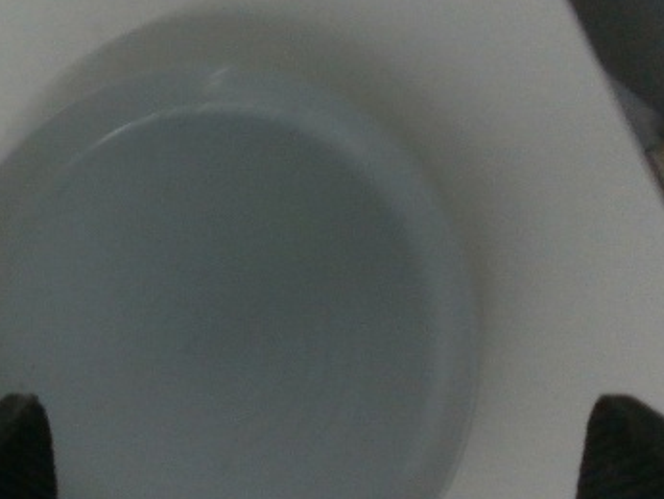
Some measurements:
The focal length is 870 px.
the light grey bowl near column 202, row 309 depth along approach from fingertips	170 millimeters
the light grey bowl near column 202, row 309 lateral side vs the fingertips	Left
